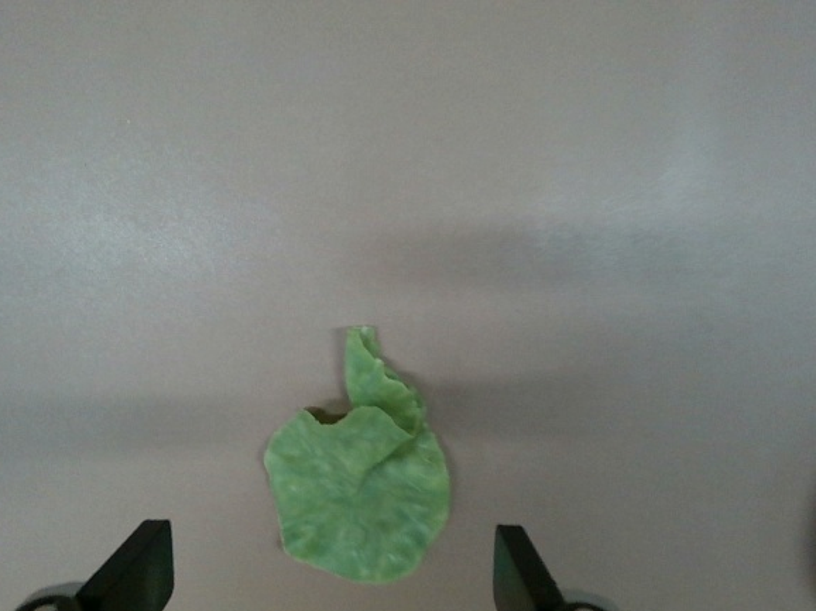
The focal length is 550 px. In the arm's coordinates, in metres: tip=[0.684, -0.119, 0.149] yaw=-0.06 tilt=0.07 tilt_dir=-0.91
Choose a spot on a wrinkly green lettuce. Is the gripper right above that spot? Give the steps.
Wrinkly green lettuce: at (359, 483)
Going straight down, the gripper lands at: (338, 426)
Offset right in the image: about 0.010 m
Offset up in the image: about -0.037 m
Image right, in the arm's axes = (cos(yaw), sin(yaw)) = (cos(-0.06), sin(-0.06)) = (0.998, -0.060)
Image up, in the arm's axes = (-sin(yaw), cos(yaw)) = (0.060, 0.998)
Move = offset right * image right + offset up * image up = 0.010 * (0.998, -0.060) + (-0.037) * (0.060, 0.998) = (0.008, -0.038) m
Target = tip + move = (0.684, -0.119) + (0.008, -0.038) = (0.692, -0.157) m
Distance to move = sqrt(0.008^2 + (-0.038)^2) = 0.039 m
Lined up (within 0.02 m)? 0.039 >= 0.02, so no
